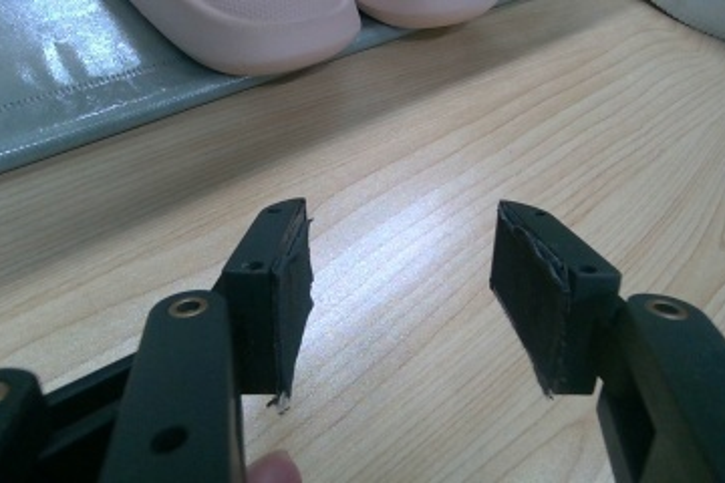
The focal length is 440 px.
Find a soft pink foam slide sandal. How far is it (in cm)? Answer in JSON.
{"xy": [250, 37], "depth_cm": 17.8}
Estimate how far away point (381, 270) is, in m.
0.175
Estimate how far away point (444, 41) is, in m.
0.265
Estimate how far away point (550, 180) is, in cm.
22.4
